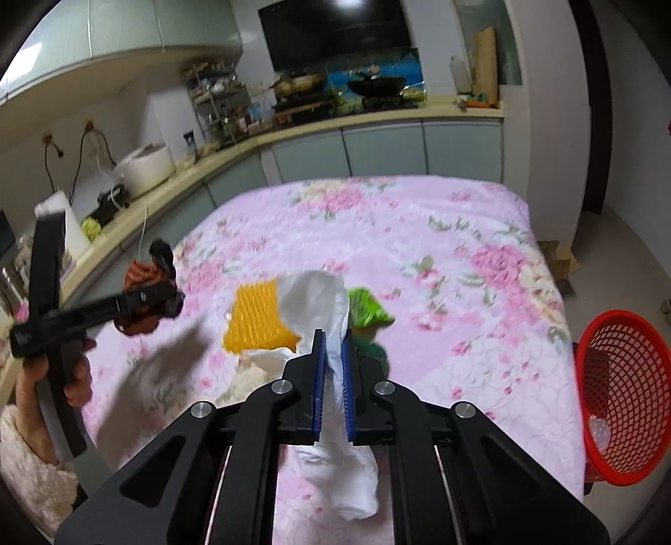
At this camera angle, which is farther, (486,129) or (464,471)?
(486,129)

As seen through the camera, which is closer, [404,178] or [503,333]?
[503,333]

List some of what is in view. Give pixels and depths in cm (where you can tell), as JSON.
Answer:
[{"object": "pink floral cloth", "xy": [419, 234], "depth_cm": 33.0}, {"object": "crumpled white tissue", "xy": [322, 302]}]

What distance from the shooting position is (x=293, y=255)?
36.1 cm

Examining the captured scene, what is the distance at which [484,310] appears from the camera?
0.211 metres

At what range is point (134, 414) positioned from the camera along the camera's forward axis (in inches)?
7.55

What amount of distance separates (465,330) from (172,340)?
333mm

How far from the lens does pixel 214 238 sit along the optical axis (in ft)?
1.537

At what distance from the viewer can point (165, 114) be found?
932 millimetres

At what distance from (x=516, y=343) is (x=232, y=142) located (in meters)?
1.501

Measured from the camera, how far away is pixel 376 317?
22.8cm

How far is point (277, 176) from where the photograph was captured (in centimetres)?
125.2

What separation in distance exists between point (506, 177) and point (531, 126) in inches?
14.42

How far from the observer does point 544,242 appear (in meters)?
0.849

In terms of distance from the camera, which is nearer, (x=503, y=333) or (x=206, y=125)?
(x=503, y=333)

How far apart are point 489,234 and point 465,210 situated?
7.2cm

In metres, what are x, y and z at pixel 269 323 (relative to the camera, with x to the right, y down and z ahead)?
(-0.052, 0.039, 0.202)

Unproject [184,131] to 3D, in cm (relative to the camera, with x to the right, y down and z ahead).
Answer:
(-81.4, -79.0, 108.4)
